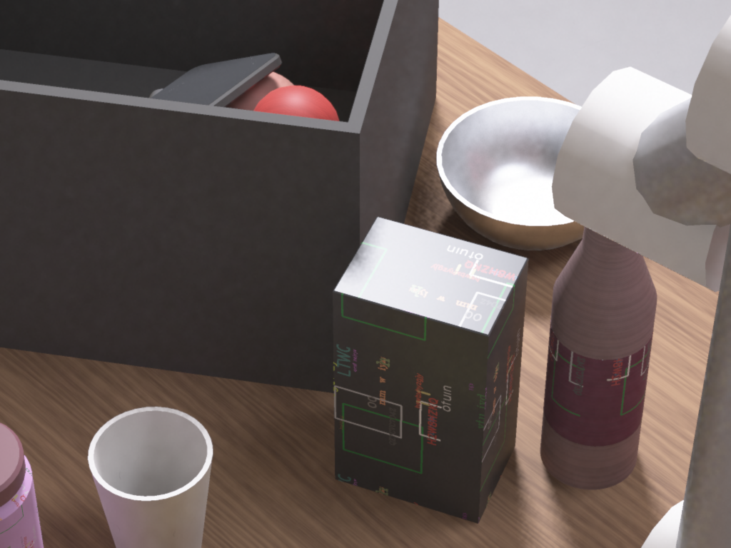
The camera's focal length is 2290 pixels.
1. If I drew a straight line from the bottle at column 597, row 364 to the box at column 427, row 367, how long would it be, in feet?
0.3
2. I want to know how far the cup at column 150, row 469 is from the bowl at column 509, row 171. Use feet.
1.2
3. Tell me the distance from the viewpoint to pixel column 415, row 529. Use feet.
4.5
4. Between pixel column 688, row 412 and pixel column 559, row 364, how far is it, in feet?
0.5
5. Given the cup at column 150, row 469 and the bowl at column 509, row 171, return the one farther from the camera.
bowl
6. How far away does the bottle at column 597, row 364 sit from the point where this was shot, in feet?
4.3
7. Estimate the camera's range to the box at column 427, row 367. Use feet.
4.3
